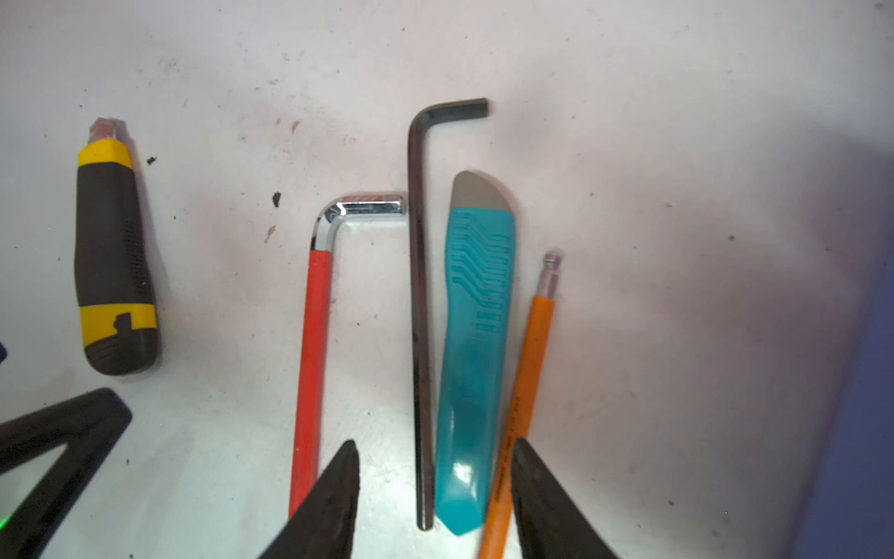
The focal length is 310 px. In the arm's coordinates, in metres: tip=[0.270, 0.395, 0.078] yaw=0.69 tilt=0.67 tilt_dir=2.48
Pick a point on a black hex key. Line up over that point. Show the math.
Black hex key: at (418, 315)
Where the gripper would land: (444, 417)
Gap right in the image ~ -0.014 m
Gap up in the image ~ 0.045 m
Image right, in the arm's axes = (cos(yaw), sin(yaw)) = (cos(0.69), sin(0.69)) = (0.771, 0.637)
Image up, in the arm's axes = (-sin(yaw), cos(yaw)) = (-0.637, 0.771)
Move = gap right * image right + gap up * image up = -0.014 * (0.771, 0.637) + 0.045 * (-0.637, 0.771) = (-0.039, 0.026) m
Target = tip + move = (0.270, 0.395) + (-0.039, 0.026) = (0.231, 0.421) m
Length of the move = sqrt((-0.039)**2 + 0.026**2) = 0.047 m
Lined up already (within 0.02 m)? 0.047 >= 0.02, so no
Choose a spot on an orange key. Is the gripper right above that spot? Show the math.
Orange key: at (523, 387)
Where the gripper would land: (444, 417)
Gap right in the image ~ 0.036 m
Gap up in the image ~ 0.013 m
Image right, in the arm's axes = (cos(yaw), sin(yaw)) = (cos(0.69), sin(0.69)) = (0.771, 0.637)
Image up, in the arm's axes = (-sin(yaw), cos(yaw)) = (-0.637, 0.771)
Move = gap right * image right + gap up * image up = 0.036 * (0.771, 0.637) + 0.013 * (-0.637, 0.771) = (0.019, 0.033) m
Target = tip + move = (0.270, 0.395) + (0.019, 0.033) = (0.289, 0.428) m
Length of the move = sqrt(0.019**2 + 0.033**2) = 0.038 m
Lined up (within 0.02 m)? 0.038 >= 0.02, so no
